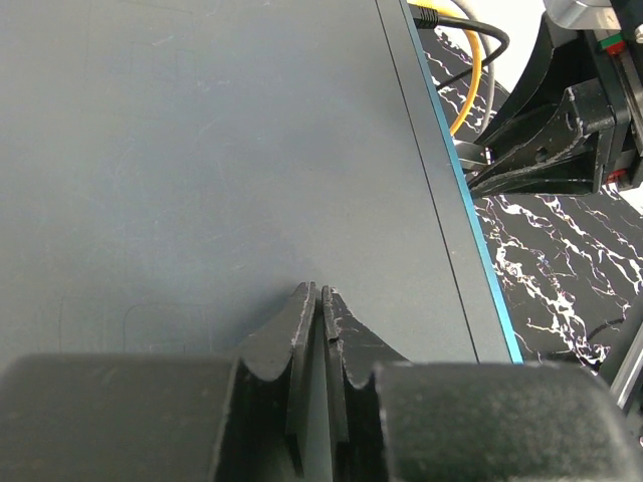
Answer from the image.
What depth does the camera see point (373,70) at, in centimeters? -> I'd say 20.8 cm.
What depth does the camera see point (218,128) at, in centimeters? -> The depth is 17.3 cm.
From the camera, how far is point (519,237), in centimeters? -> 58.2 cm, roughly.
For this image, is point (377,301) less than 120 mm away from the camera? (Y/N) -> N
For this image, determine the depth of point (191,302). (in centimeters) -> Maybe 14.0 cm.
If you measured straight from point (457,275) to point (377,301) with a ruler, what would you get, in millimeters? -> They're about 40 mm apart.
